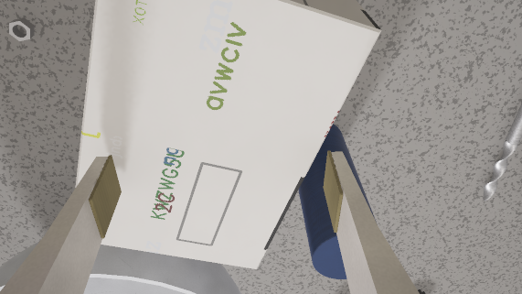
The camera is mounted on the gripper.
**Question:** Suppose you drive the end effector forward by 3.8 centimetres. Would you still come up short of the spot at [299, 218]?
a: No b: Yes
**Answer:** b

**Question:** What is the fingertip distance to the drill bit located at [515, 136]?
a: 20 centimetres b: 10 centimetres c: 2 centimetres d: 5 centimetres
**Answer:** a

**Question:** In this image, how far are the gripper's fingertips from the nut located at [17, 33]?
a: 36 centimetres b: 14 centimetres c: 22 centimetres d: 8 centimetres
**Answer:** b

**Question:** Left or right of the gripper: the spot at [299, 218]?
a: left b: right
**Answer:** b

